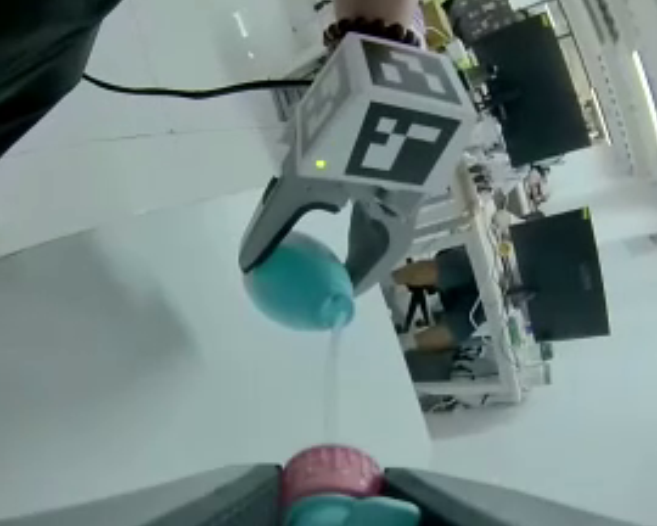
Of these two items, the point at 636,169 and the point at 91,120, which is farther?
the point at 636,169

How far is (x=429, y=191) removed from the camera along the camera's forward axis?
0.764 ft

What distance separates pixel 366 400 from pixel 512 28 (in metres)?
1.626

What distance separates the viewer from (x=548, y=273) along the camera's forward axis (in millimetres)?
1514

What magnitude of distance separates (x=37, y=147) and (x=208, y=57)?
89.6 centimetres

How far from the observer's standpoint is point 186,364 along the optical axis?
0.334 meters

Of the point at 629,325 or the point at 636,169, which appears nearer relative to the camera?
the point at 629,325

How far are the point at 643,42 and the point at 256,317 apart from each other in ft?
19.212

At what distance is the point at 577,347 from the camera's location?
74.61 inches

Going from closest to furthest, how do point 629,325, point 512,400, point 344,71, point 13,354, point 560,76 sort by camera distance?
point 344,71 → point 13,354 → point 560,76 → point 512,400 → point 629,325

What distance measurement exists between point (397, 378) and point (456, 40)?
4.758 ft

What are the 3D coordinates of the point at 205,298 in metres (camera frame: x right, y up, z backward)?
(-0.128, -0.036, -0.370)

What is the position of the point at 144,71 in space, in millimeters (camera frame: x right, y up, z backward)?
(-706, 744, -1264)

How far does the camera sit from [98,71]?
3.684 ft

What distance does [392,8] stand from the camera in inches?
9.26

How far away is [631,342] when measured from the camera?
168.6 centimetres

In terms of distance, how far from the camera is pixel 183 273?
0.357 meters
